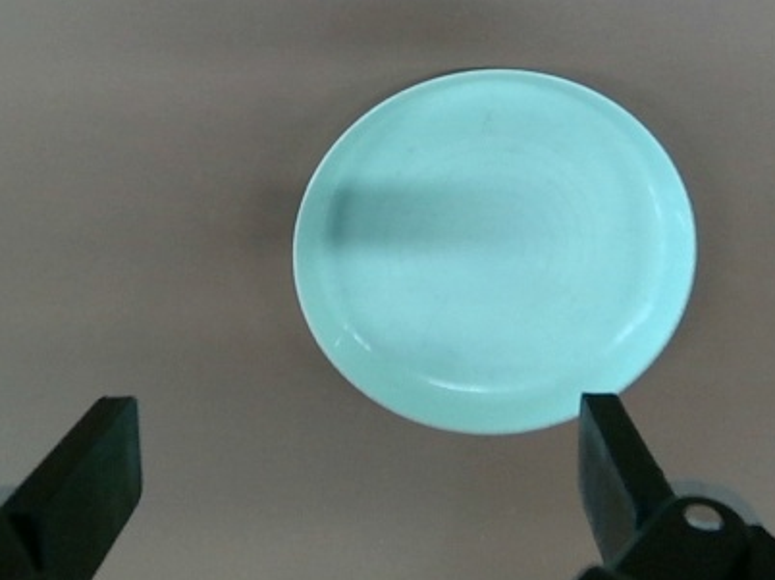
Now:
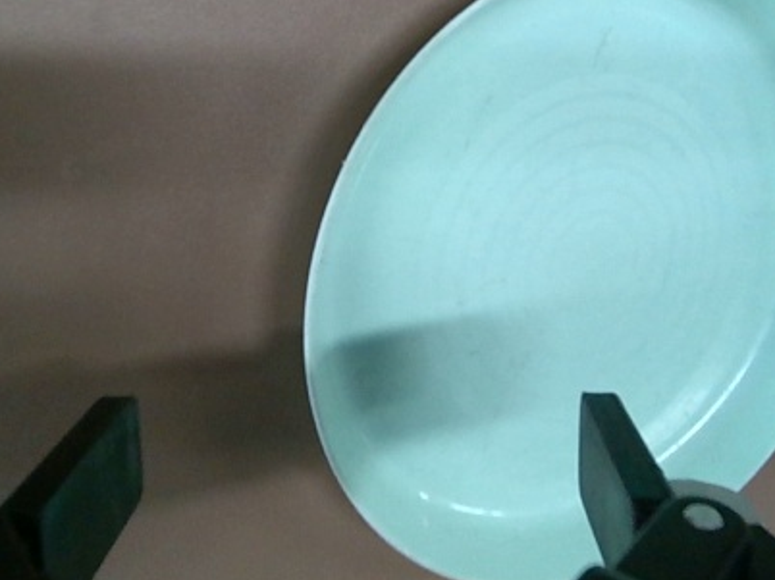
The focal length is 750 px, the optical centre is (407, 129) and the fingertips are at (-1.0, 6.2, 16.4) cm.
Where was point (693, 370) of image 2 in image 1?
[578, 325]
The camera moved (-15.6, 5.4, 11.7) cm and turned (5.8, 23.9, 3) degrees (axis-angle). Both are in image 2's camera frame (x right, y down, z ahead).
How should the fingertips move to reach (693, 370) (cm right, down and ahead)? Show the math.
In image 1: (578, 325)
Lens distortion: small
Without the rotation = (578, 325) rotated by (-5.8, -23.9, -3) degrees = (273, 406)
Parallax in x = 273 − 693 = -420 px
Pixels from centre = 273 − 407 = -134 px
Depth = (focal length × move right − pixels from centre × move ahead) ÷ parallax = (750 × (-15.6) − (-134) × 11.7) ÷ (-420) = (-11700 − (-1567.8)) ÷ (-420) = -10132.2 ÷ (-420) = 24.1 cm
Right of the camera = (x − centre x) × depth ÷ focal length = (693 − 407) × 24.1 ÷ 750 = 9.2 cm
Down from the camera = (y − centre y) × depth ÷ focal length = (370 − 129) × 24.1 ÷ 750 = 7.7 cm
From the fingertips = (right, down, depth) − fingertips = (9.2, 7.7, 24.1) − (-1.0, 6.2, 16.4) = (10.2, 1.5, 7.7) cm
Between the fingers? no
